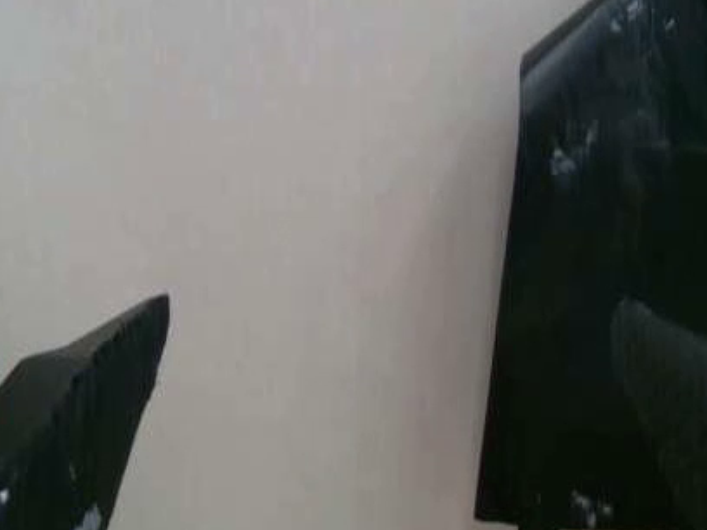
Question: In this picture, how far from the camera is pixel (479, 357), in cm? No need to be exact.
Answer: The depth is 50 cm.

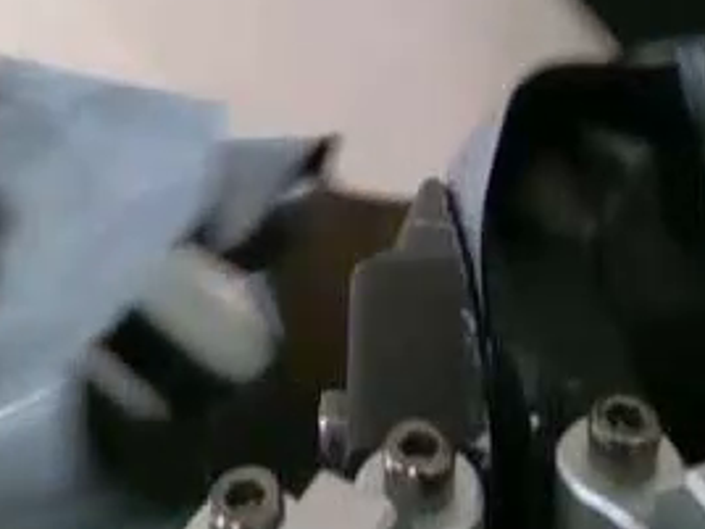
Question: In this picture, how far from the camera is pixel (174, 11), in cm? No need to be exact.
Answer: The depth is 58 cm.

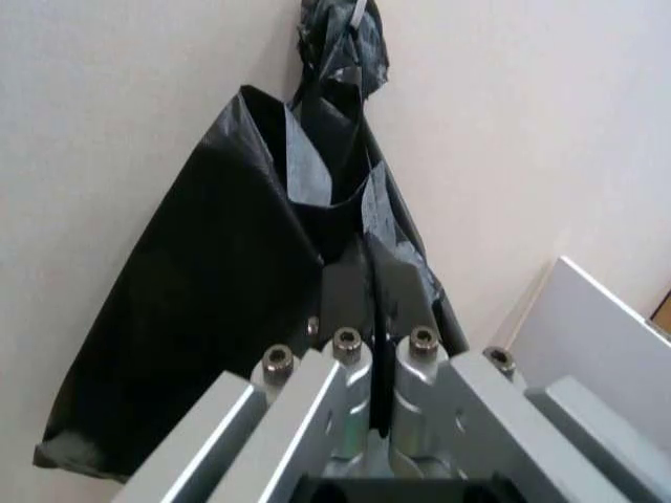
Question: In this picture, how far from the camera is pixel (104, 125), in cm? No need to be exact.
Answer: The depth is 25 cm.

